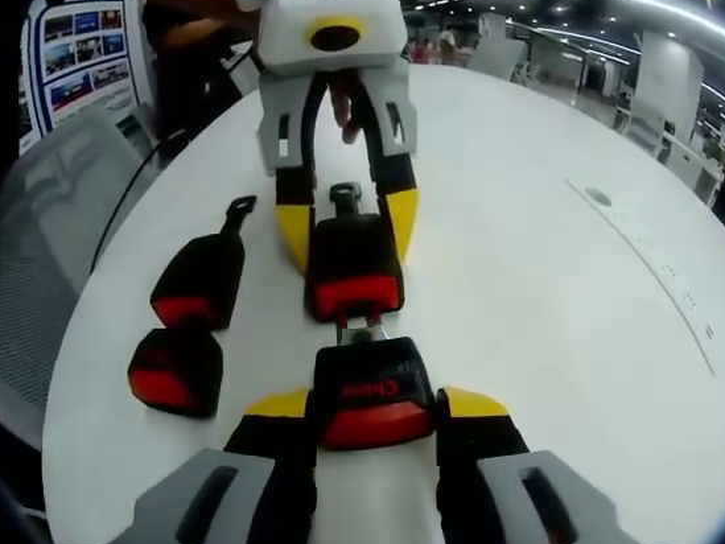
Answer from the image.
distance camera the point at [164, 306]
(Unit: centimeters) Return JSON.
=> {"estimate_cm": 13.5}
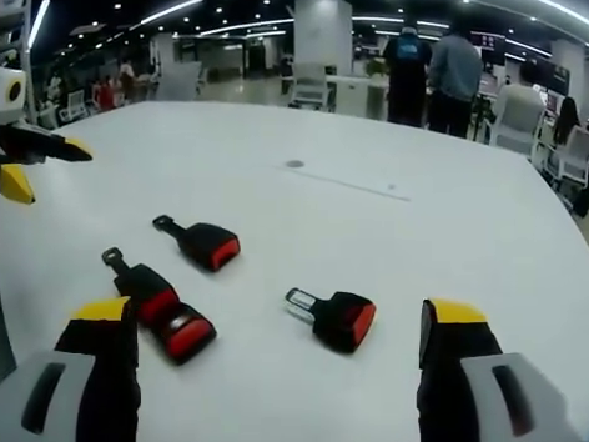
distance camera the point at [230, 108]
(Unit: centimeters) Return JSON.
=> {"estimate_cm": 124.7}
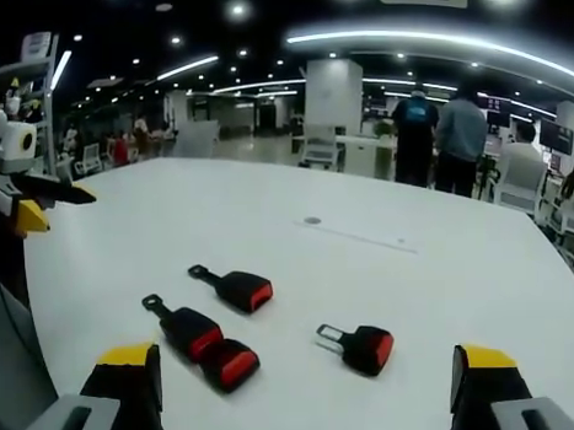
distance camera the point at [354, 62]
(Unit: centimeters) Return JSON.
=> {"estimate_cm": 479.1}
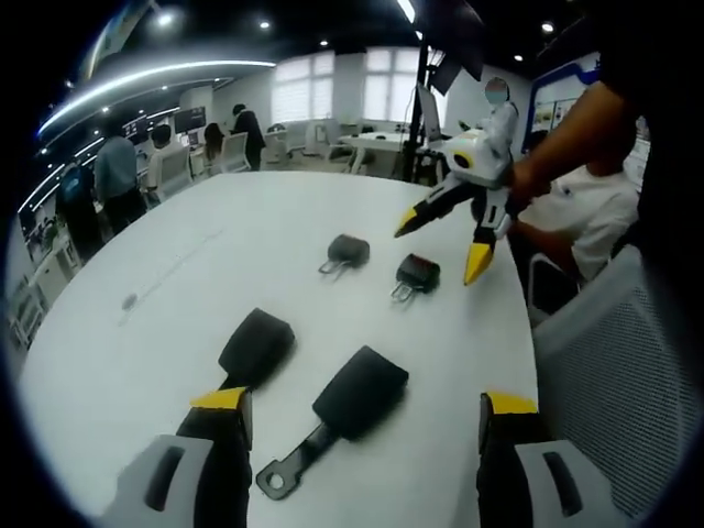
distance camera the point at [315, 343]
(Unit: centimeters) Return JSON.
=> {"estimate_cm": 23.7}
